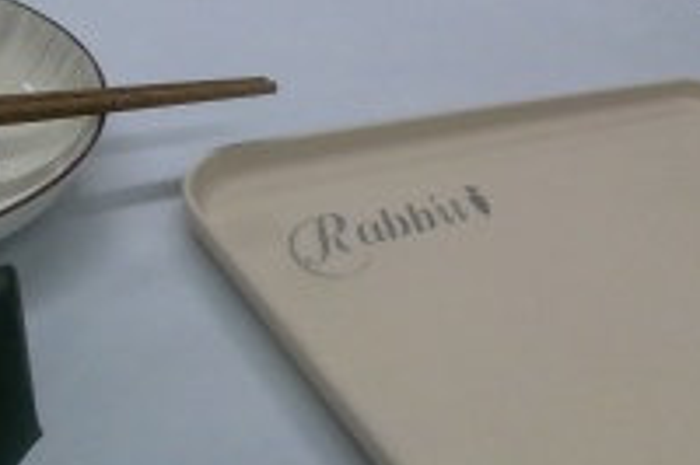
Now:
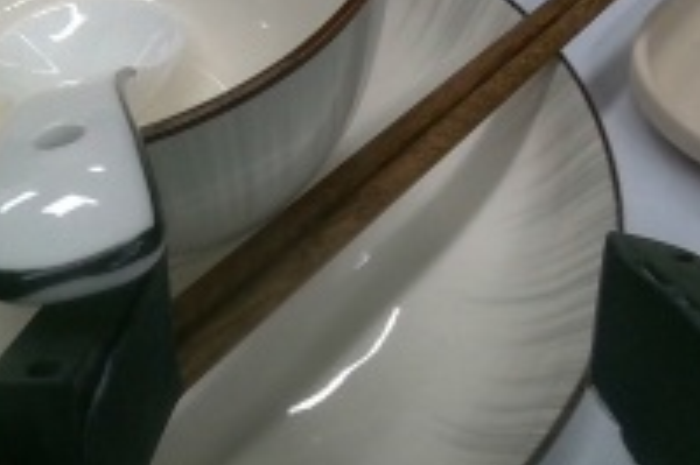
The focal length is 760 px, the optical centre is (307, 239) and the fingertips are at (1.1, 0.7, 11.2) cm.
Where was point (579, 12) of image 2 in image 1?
[132, 98]
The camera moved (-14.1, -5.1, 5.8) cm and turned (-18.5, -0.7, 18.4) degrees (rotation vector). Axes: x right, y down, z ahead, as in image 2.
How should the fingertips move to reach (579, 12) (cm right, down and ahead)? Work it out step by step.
Match in image 1: (132, 98)
Lens distortion: small
Without the rotation = (132, 98) rotated by (18.5, 0.7, -18.4) degrees = (42, -105)
Disparity in x = 42 - 579 = -537 px
Pixels from centre = 42 - 307 = -265 px
Depth = (focal length × move right - pixels from centre × move ahead) / disparity = (760 × (-14.1) - (-265) × 5.8) / (-537) = (-10716 - (-1537)) / (-537) = -9179 / (-537) = 17.1 cm
Right of the camera = (x - centre x) × depth / focal length = (579 - 307) × 17.1 / 760 = 6.1 cm
Down from the camera = (y - centre y) × depth / focal length = (12 - 239) × 17.1 / 760 = -5.1 cm
From the fingertips = (right, down, depth) - fingertips = (6.1, -5.1, 17.1) - (1.1, 0.7, 11.2) = (5.0, -5.8, 5.9) cm
If I closed now, would that point be between the fingertips? no
